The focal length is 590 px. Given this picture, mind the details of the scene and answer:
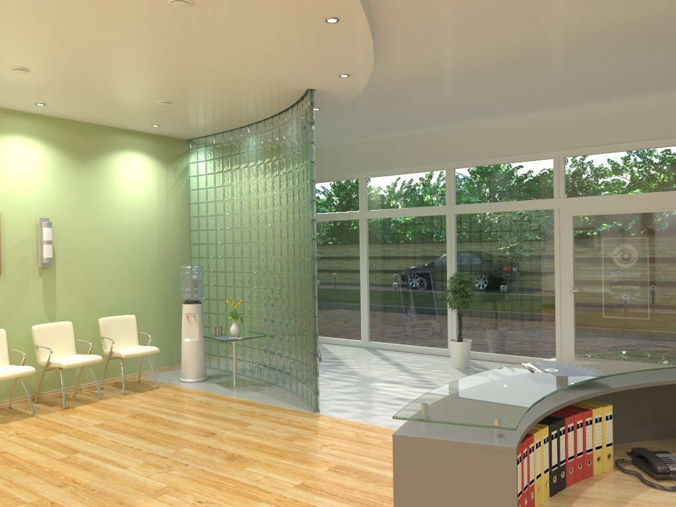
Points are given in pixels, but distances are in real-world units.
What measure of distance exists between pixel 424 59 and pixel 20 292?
5.18 meters

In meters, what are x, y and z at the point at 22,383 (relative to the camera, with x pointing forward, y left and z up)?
(6.75, 3.64, -1.50)

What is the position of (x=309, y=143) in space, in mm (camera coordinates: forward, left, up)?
(6044, 290, 1135)

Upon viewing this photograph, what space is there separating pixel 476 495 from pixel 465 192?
7411mm

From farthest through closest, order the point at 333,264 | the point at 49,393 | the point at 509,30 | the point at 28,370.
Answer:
the point at 333,264 → the point at 49,393 → the point at 28,370 → the point at 509,30

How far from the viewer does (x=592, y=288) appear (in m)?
7.83

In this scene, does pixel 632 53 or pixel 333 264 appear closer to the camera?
pixel 632 53

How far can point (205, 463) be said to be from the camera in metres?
4.67

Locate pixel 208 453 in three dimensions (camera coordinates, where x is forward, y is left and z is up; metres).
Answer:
(4.90, 1.09, -1.68)

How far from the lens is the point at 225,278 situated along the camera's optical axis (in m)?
8.18

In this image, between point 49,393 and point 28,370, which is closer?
point 28,370

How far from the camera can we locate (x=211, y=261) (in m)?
8.40

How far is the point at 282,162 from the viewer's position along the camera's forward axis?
7.06 metres

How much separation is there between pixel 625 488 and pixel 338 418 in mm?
3740

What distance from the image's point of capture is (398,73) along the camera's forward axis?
19.9 feet

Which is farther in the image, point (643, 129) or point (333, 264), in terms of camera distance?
point (333, 264)

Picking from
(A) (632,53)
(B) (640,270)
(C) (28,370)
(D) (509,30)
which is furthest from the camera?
(B) (640,270)

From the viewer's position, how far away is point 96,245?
24.6 ft

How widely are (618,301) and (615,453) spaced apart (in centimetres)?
542

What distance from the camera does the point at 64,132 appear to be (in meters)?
7.18

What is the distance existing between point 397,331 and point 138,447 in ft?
17.5

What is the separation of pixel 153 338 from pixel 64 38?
15.3 feet

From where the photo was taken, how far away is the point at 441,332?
9.18 metres
